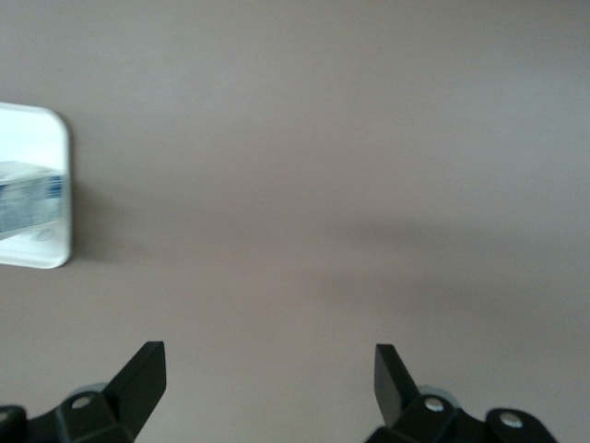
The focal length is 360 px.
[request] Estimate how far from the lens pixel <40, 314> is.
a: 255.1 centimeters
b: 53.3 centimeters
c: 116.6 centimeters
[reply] b
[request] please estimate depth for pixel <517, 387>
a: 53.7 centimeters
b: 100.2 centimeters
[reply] a
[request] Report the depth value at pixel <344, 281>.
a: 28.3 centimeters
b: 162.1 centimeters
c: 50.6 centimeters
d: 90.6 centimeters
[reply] c
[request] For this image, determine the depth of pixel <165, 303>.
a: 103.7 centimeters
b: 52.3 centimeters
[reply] b
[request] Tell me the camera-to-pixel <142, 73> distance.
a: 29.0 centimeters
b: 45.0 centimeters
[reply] b
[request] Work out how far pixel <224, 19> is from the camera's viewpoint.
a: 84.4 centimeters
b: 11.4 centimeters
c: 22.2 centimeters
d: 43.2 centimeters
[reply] d
